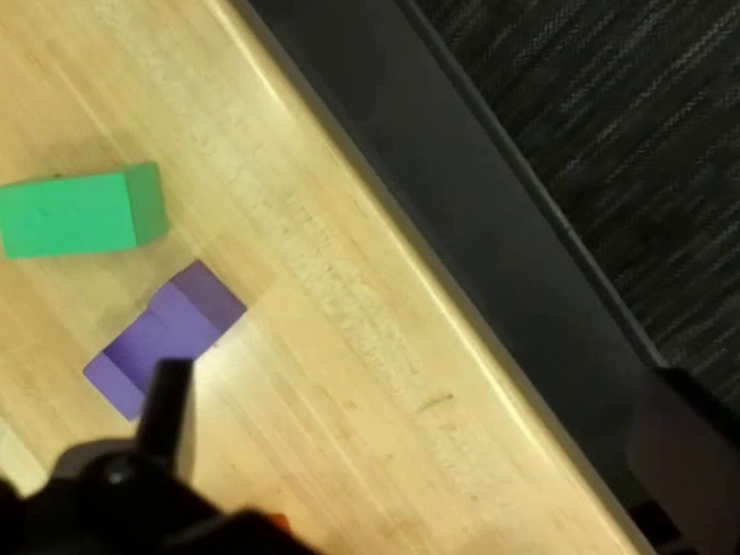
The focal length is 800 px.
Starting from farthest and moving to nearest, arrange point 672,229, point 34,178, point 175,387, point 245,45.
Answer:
1. point 672,229
2. point 34,178
3. point 245,45
4. point 175,387

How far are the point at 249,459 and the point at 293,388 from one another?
0.170 feet

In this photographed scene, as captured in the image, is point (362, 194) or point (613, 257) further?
point (613, 257)

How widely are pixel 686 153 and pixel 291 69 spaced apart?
108.3 centimetres

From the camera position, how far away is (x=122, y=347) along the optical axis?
1.282ft

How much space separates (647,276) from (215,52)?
1.159 m

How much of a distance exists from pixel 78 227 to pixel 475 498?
24.0 centimetres

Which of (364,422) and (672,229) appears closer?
(364,422)

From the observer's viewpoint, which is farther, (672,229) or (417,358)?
(672,229)

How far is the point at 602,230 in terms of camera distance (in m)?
1.394

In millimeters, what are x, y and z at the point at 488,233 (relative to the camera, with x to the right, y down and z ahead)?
(198, -75, 1415)

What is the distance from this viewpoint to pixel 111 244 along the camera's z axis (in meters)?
0.371

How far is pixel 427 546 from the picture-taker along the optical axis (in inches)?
16.89

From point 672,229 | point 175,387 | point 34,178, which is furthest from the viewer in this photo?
point 672,229

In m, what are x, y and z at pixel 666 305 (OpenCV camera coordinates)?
(0.487, 0.048, 1.413)

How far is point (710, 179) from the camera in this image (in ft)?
4.401

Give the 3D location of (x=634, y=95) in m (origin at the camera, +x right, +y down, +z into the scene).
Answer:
(0.404, -0.281, 1.321)

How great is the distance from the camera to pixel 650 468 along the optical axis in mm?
161

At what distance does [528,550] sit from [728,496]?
30.3cm

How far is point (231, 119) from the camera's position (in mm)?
383

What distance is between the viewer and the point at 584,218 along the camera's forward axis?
54.86 inches

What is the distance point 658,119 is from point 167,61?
1.099m

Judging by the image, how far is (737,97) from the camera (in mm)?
1298
